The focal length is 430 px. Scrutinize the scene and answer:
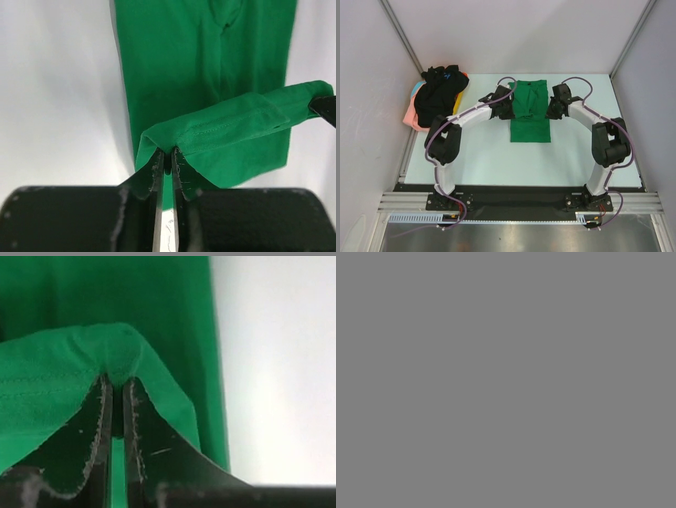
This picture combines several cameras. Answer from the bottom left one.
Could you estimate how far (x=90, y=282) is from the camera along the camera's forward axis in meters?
0.199

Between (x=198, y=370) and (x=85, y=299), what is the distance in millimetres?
63

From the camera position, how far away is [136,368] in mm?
149

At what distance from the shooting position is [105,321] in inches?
8.10

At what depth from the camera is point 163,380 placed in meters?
0.165

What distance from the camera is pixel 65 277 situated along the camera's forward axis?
0.200m

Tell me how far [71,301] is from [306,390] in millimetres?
116

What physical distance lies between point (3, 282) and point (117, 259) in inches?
2.48

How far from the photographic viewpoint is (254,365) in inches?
7.89

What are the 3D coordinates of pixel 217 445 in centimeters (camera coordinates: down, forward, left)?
(3.2, 22.4, -2.4)

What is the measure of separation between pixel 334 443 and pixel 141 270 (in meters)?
0.117

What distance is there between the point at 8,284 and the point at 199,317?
9.8 cm

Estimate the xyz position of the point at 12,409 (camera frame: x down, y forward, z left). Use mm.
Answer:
(11, 167, 62)

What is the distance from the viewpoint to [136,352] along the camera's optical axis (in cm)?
14.9

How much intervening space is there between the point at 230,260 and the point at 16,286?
0.105 metres

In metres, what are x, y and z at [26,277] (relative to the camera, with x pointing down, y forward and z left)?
(-0.052, 0.207, 0.070)

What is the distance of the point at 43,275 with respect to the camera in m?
0.204

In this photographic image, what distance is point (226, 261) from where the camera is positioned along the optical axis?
0.186 metres
